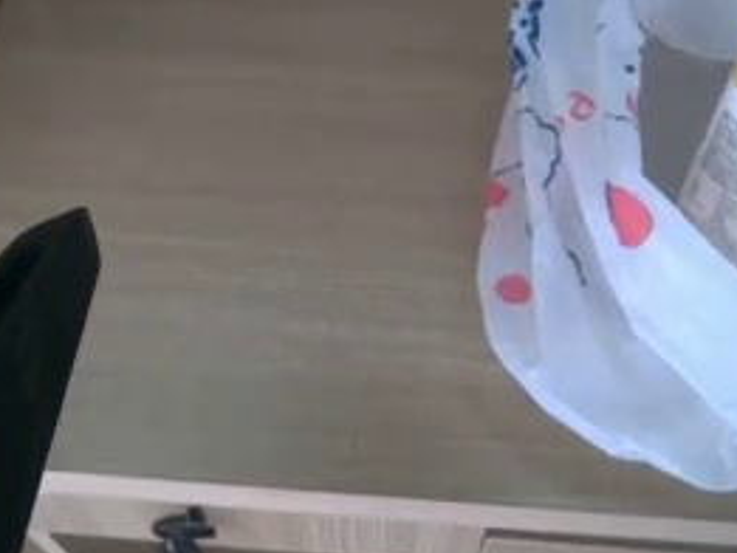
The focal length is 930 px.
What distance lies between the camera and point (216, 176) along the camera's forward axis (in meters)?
0.51

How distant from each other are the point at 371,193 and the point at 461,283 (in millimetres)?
74

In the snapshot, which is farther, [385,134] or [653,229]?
[385,134]

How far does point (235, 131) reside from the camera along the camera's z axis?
0.52 m

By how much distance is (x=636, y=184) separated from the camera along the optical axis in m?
0.36

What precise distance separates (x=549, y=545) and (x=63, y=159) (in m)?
0.34

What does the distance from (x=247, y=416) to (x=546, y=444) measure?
138 millimetres

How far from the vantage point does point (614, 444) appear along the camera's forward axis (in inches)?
15.36

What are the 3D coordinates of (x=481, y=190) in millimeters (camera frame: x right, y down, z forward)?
(62, -46, 503)

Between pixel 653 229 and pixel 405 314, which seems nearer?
pixel 653 229

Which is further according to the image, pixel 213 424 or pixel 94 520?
pixel 94 520

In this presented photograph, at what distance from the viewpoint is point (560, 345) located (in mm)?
400

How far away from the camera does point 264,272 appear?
47.2 cm

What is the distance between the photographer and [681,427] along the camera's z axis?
1.302 feet

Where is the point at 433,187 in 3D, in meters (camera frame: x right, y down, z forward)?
(0.036, -0.048, 0.504)

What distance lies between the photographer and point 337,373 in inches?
17.36

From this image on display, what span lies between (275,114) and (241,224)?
8.0 centimetres

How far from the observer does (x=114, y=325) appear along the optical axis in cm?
45.5

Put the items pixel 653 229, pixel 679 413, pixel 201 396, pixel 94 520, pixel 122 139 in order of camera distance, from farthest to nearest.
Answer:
pixel 122 139
pixel 94 520
pixel 201 396
pixel 679 413
pixel 653 229

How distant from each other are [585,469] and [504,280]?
0.09 metres

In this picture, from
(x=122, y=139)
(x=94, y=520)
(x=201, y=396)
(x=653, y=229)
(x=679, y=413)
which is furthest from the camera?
(x=122, y=139)

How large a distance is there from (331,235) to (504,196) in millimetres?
92

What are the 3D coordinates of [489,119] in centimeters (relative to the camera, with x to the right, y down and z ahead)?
(7.0, -9.0, 53.3)
